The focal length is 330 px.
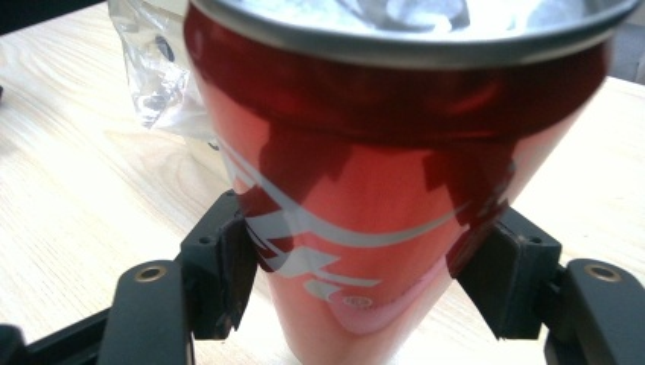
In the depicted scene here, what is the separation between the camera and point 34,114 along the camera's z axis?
307mm

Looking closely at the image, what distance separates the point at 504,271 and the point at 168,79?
6.66 inches

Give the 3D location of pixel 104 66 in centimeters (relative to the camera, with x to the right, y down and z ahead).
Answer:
(-24.0, -12.8, 36.2)

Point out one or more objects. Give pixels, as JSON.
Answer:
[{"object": "red aluminium can", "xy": [381, 183]}]

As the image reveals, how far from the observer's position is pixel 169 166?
261 millimetres

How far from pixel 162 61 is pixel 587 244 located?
0.278 meters

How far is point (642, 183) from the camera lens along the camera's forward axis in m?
0.244

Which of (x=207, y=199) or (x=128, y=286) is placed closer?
(x=128, y=286)

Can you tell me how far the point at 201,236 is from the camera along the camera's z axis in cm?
7.3

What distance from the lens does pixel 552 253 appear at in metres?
0.068

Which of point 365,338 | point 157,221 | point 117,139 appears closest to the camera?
point 365,338

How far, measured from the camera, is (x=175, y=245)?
215 mm

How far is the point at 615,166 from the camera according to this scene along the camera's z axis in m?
0.255

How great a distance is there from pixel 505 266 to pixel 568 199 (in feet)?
0.690

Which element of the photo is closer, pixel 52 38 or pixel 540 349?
pixel 540 349

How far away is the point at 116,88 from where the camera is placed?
33.3cm

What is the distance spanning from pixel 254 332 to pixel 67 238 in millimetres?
147

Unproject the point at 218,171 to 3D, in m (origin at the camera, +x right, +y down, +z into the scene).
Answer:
(-0.077, -0.008, 0.245)
